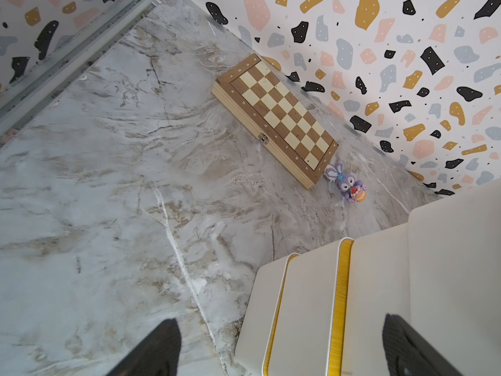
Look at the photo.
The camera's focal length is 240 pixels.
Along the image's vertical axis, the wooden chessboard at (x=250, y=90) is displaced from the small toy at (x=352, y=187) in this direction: up.
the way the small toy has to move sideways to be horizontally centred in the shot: left.
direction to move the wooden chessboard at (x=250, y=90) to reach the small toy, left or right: right
